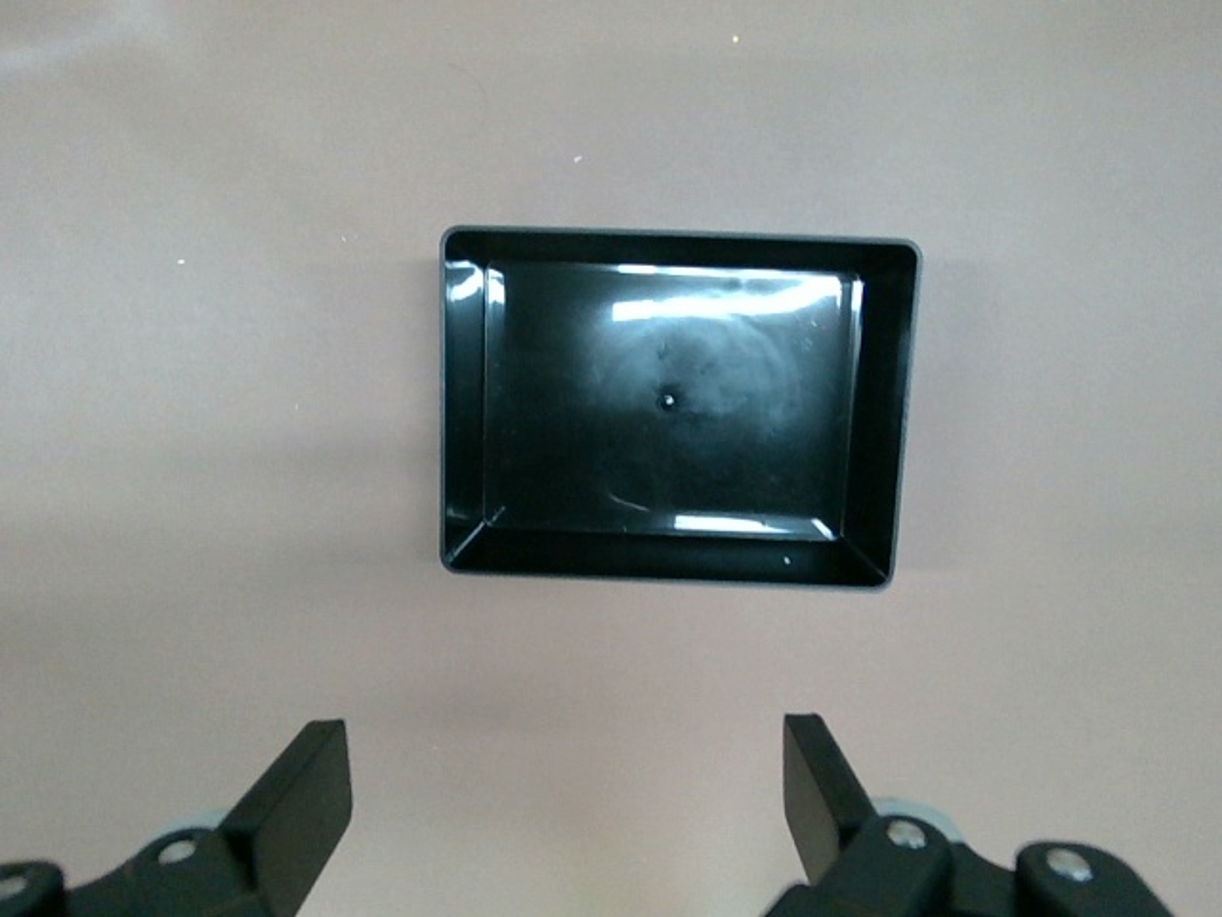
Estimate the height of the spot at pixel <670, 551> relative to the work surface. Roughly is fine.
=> around 0.02m
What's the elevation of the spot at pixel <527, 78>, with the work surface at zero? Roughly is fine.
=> around 0.00m
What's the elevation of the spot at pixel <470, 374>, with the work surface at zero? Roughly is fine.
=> around 0.02m
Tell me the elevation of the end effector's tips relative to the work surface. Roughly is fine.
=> around 0.45m
